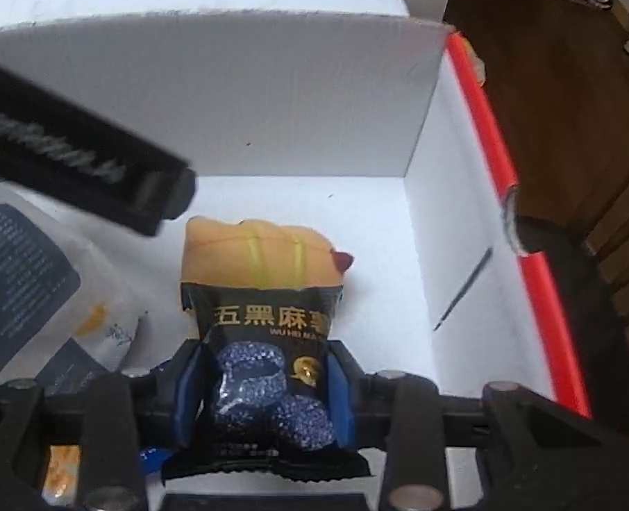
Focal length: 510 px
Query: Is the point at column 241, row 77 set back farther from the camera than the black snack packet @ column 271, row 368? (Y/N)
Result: Y
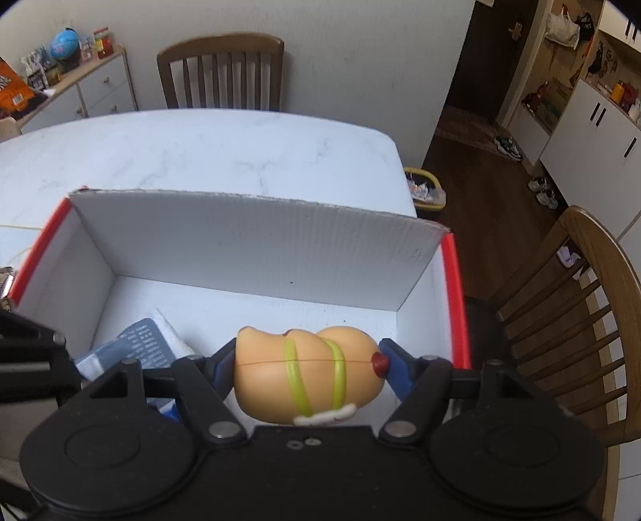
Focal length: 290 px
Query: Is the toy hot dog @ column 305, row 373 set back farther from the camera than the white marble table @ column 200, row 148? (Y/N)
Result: N
